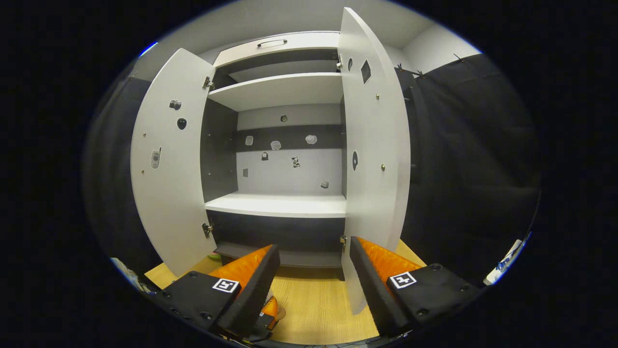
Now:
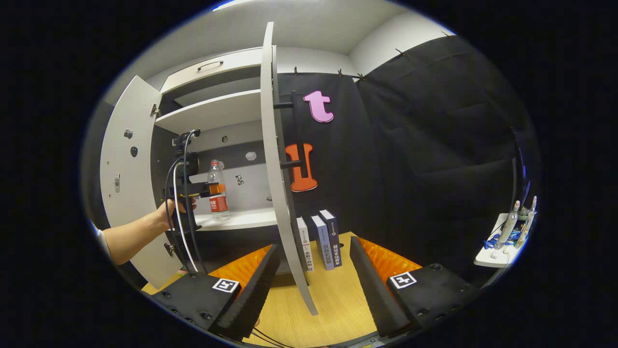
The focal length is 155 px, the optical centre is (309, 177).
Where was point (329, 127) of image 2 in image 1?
hidden
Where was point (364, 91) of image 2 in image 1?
[424, 89]
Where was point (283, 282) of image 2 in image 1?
[319, 275]
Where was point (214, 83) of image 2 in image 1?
[278, 60]
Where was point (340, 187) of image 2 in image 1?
hidden
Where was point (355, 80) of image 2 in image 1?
[415, 76]
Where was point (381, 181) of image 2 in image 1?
[430, 185]
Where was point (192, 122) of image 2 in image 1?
[250, 98]
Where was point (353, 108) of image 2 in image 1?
[414, 105]
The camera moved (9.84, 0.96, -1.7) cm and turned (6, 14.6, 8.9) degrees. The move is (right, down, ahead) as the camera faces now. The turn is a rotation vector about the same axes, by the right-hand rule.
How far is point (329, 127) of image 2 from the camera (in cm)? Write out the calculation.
Match in image 1: hidden, so can't triangulate
Depth by eye ≈ 105.4 cm
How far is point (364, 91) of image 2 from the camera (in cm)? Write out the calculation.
Match in image 1: (424, 89)
Lens distortion: too large to triangulate
Depth by eye ≈ 110.4 cm
